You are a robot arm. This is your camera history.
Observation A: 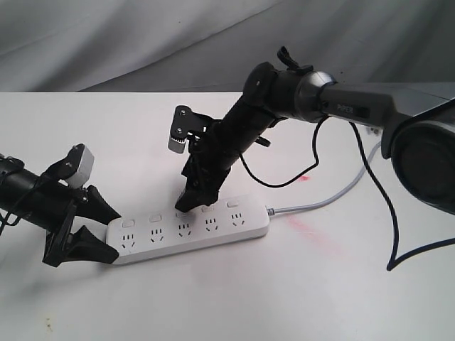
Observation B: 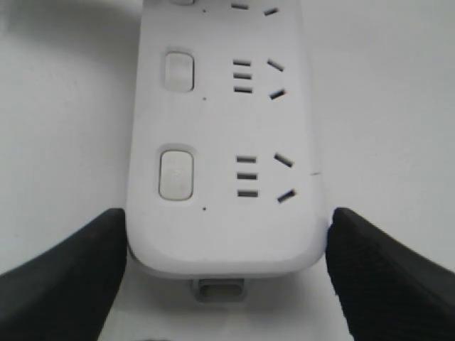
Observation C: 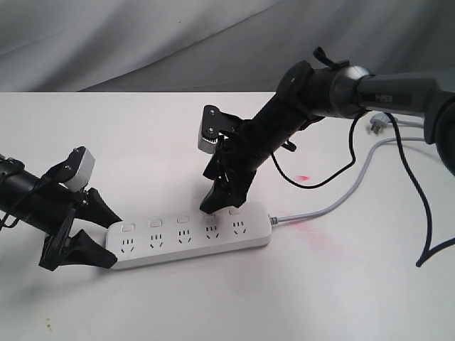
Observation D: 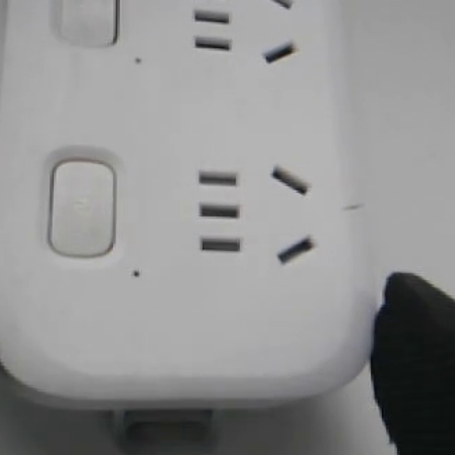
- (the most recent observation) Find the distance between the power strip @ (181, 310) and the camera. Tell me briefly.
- 4.1 inches or so.
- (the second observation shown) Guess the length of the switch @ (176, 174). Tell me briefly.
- Maybe 0.6 inches.
